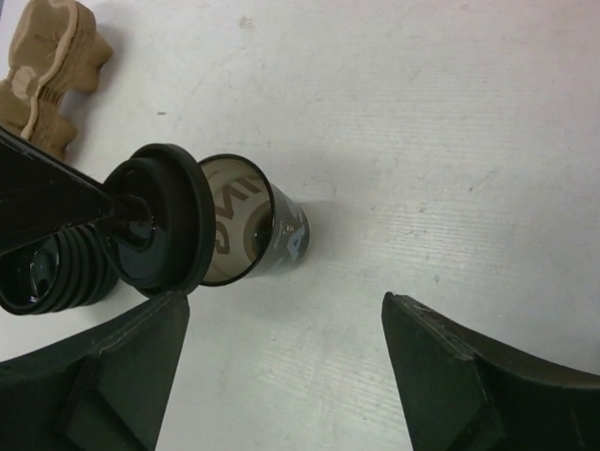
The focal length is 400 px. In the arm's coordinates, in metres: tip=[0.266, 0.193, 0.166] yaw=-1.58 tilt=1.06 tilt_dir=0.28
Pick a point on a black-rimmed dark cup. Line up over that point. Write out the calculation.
Black-rimmed dark cup: at (268, 252)
Spot straight below the gripper: (379, 280)
Error right in the picture ≈ -0.048 m
Error up in the picture ≈ 0.018 m
Picture right, in the arm's axes = (cos(yaw), sin(yaw)) = (cos(-1.58), sin(-1.58)) = (-0.009, -1.000)
Picture up, in the arm's axes = (-sin(yaw), cos(yaw)) = (1.000, -0.009)
Move = error right · picture right + error up · picture up = -0.048 · (-0.009, -1.000) + 0.018 · (1.000, -0.009) = (0.018, 0.048) m
Target = tip + move = (0.266, 0.193) + (0.018, 0.048) = (0.284, 0.241) m
Distance to move = √(0.018² + 0.048²) = 0.051 m
Lined up already (within 0.02 m)? 0.051 ≥ 0.02, so no
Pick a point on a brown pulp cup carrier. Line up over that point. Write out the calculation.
Brown pulp cup carrier: at (58, 52)
Spot straight below the gripper: (379, 280)
Error right in the picture ≈ -0.322 m
Error up in the picture ≈ 0.240 m
Picture right, in the arm's axes = (cos(yaw), sin(yaw)) = (cos(-1.58), sin(-1.58)) = (-0.009, -1.000)
Picture up, in the arm's axes = (-sin(yaw), cos(yaw)) = (1.000, -0.009)
Move = error right · picture right + error up · picture up = -0.322 · (-0.009, -1.000) + 0.240 · (1.000, -0.009) = (0.243, 0.320) m
Target = tip + move = (0.266, 0.193) + (0.243, 0.320) = (0.509, 0.513) m
Distance to move = √(0.243² + 0.320²) = 0.402 m
Lined up already (within 0.02 m)? 0.402 ≥ 0.02, so no
